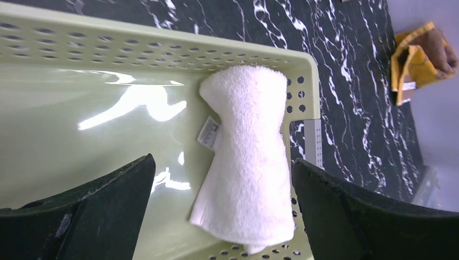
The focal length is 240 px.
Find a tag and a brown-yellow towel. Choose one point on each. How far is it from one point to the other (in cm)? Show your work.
Tag: pixel (208, 134), depth ≈ 26.0 cm
Brown-yellow towel: pixel (424, 59), depth ≈ 50.3 cm
Offset in the image plane ≈ 48.1 cm
Depth offset = 50.3 - 26.0 = 24.3 cm
Total distance = √(offset in the image plane² + depth offset²) = √(48.1² + 24.3²) = 53.9 cm
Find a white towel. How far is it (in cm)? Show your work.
Location: (241, 212)
Edge pixels: (233, 66), (243, 244)
Apparent span = √((243 - 233)² + (244 - 66)²) = 178 px
Real span ≈ 16.6 cm
Distance from the camera = focal length · real span / apparent span = 240 · 16.6 / 178 = 22.4 cm
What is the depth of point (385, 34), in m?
0.51
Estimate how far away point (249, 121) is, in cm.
21.1
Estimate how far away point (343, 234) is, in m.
0.08
